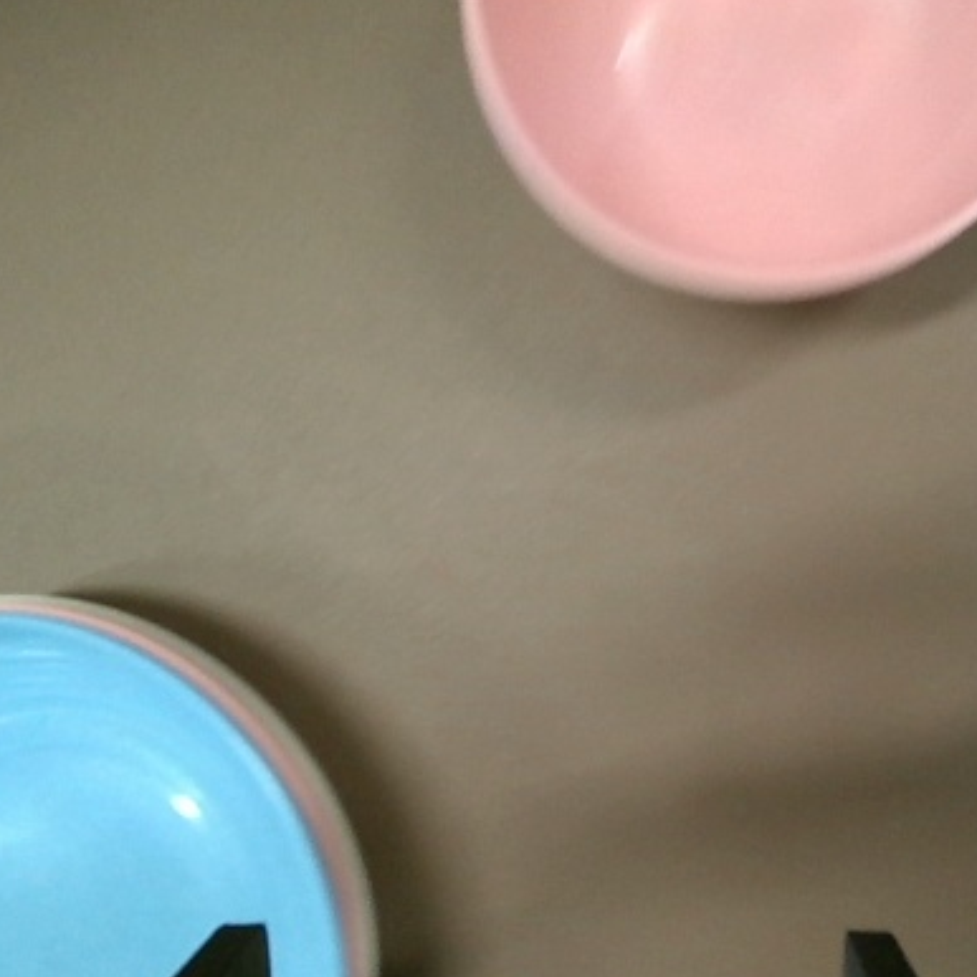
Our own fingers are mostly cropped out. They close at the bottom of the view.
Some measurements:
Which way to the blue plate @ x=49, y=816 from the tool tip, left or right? left
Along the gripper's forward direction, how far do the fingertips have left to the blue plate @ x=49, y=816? 12.6 centimeters
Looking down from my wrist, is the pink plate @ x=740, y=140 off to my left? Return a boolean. false
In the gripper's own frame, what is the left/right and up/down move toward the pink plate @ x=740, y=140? right 3.9 centimeters, then up 16.5 centimeters
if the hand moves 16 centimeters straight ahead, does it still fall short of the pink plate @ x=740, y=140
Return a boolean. false
